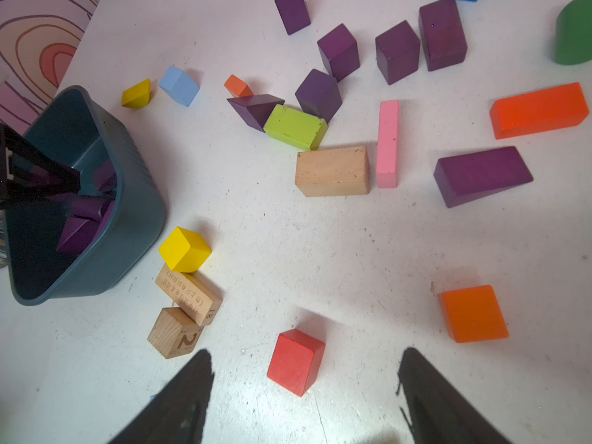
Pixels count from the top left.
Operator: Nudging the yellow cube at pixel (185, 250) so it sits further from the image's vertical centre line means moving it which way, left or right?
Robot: left
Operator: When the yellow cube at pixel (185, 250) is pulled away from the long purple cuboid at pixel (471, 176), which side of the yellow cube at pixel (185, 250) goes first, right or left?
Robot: left
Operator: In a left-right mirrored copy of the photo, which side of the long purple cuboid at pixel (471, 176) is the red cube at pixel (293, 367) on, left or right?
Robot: right
